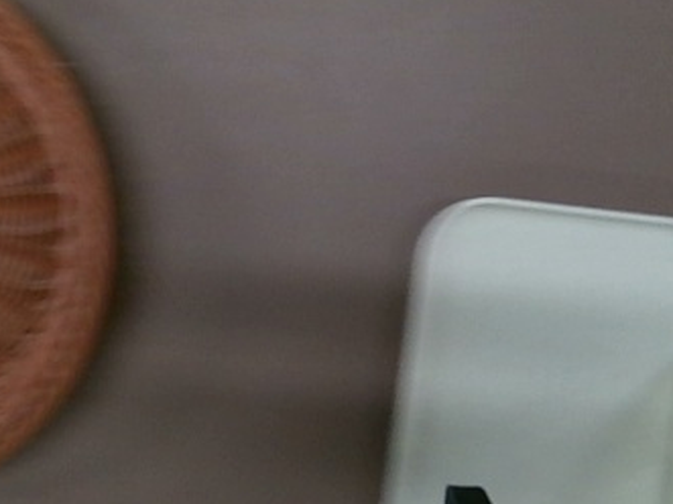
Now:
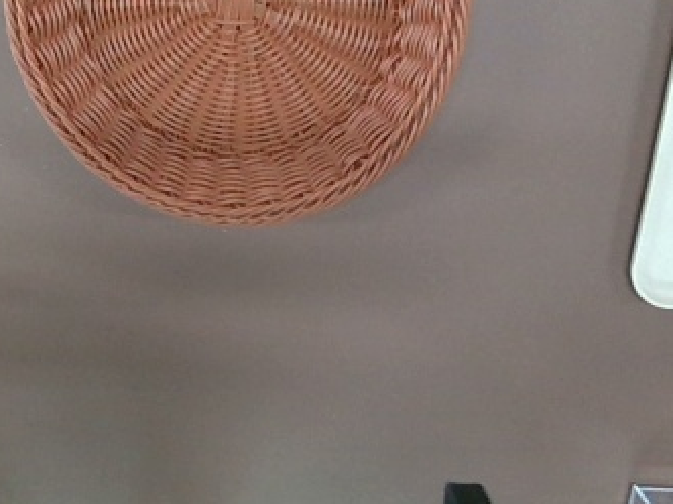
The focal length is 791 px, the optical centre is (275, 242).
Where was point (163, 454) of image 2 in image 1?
out of view
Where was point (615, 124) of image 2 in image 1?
[344, 411]
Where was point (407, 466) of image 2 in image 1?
out of view
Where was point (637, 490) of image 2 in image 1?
out of view
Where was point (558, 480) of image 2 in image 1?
out of view
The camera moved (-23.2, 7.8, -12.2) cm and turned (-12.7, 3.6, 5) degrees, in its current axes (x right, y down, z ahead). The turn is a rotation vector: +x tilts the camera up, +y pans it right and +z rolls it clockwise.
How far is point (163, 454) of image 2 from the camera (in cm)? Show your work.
In image 1: out of view, so can't triangulate
Depth by eye ≈ 67.6 cm
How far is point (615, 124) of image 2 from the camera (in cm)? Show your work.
In image 1: (344, 411)
Lens distortion: small
Corrected for the turn = (344, 411) rotated by (12.7, -3.6, -5) degrees = (300, 229)
Shift in x = 300 - 615 = -315 px
Pixels from centre = 300 - 275 = 25 px
Depth = (focal length · move right - pixels from centre · move ahead) / shift = (791 · (-23.2) - 25 · (-12.2)) / (-315) = (-18351.2 - (-305)) / (-315) = -18046.2 / (-315) = 57.3 cm
